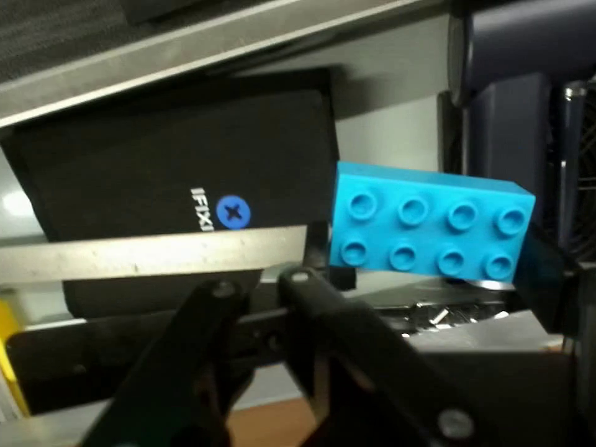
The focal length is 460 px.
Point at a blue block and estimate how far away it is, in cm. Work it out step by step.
Pixel: (429, 226)
Edges: (334, 213), (524, 235)
Apparent size = √((524 - 334)² + (235 - 213)²) = 191 px
True size ≈ 6.5 cm
Distance = focal length × true size / apparent size = 460 × 6.5 / 191 = 15.7 cm
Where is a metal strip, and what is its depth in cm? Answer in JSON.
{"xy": [128, 254], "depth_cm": 31.6}
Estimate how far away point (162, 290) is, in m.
0.321
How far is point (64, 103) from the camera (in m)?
0.253
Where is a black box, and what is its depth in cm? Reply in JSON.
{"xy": [178, 156], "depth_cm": 30.3}
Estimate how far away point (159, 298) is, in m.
0.324
